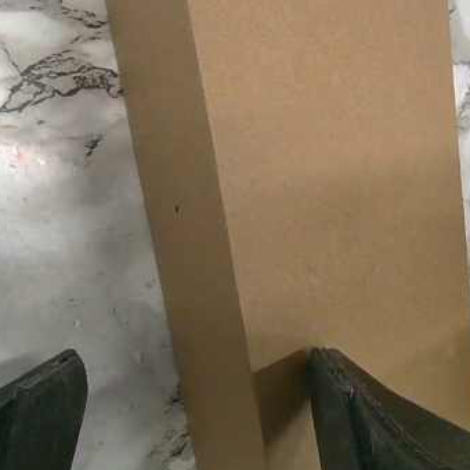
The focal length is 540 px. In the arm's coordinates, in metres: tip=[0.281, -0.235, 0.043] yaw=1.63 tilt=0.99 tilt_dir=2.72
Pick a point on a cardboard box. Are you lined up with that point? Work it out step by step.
Cardboard box: pixel (286, 78)
Going straight down, the gripper lands at: (140, 347)
Gap right in the image ≈ 0.014 m
Gap up in the image ≈ 0.073 m
Image right, in the arm's axes = (cos(yaw), sin(yaw)) = (cos(1.63), sin(1.63)) = (-0.059, 0.998)
Image up, in the arm's axes = (-sin(yaw), cos(yaw)) = (-0.998, -0.059)
Move = gap right × image right + gap up × image up = 0.014 × (-0.059, 0.998) + 0.073 × (-0.998, -0.059) = (-0.074, 0.010) m
Target = tip + move = (0.281, -0.235) + (-0.074, 0.010) = (0.207, -0.225) m
Length of the move = √((-0.074)² + 0.010²) = 0.075 m
Lined up (within 0.02 m)? 0.075 ≥ 0.02, so no
